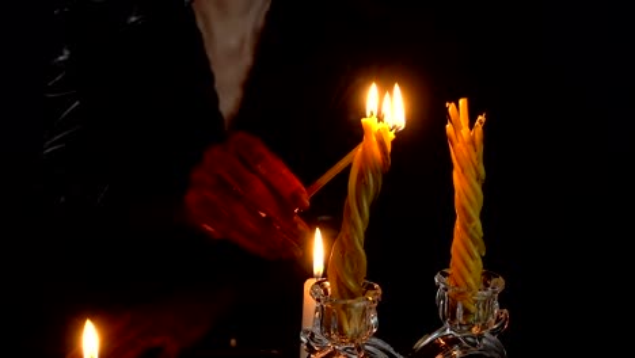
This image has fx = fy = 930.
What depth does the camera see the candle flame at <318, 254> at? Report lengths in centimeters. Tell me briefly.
Roughly 87.1 cm from the viewpoint.
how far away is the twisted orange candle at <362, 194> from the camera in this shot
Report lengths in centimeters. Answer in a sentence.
It's roughly 62.9 cm from the lens.
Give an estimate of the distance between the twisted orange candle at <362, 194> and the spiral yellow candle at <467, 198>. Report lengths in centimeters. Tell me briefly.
Looks like 8.7 cm.
